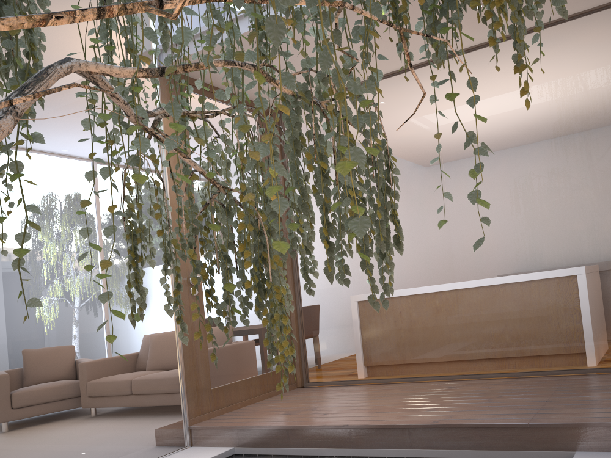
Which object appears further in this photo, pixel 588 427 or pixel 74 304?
pixel 74 304

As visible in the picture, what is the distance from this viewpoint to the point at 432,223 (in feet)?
12.7

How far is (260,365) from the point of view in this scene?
426 centimetres

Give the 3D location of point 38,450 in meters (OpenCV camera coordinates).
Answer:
(-1.30, 1.15, 3.02)

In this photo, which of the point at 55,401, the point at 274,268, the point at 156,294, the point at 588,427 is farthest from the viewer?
the point at 156,294

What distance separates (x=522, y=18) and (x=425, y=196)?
291 centimetres

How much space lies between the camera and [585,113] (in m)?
3.19

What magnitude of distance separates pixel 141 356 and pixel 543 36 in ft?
11.0

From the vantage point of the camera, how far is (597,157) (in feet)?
10.2

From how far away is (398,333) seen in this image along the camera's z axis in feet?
13.1

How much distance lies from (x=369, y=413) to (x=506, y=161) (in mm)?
1963

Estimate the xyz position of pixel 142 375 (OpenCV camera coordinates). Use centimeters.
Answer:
(-96, 92, 351)

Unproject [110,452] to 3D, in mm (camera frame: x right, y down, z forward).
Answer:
(-1061, 1291, 3285)

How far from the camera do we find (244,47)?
3.77 meters

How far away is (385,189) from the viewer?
3.98 feet

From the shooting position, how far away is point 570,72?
327 cm

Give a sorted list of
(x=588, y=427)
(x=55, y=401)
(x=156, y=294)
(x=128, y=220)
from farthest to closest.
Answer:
(x=156, y=294), (x=55, y=401), (x=588, y=427), (x=128, y=220)

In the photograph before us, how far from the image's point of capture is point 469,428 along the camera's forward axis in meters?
2.44

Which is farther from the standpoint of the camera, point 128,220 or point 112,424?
point 112,424

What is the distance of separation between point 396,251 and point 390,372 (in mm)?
970

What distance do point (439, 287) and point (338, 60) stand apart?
1.85m

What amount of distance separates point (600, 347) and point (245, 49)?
315cm
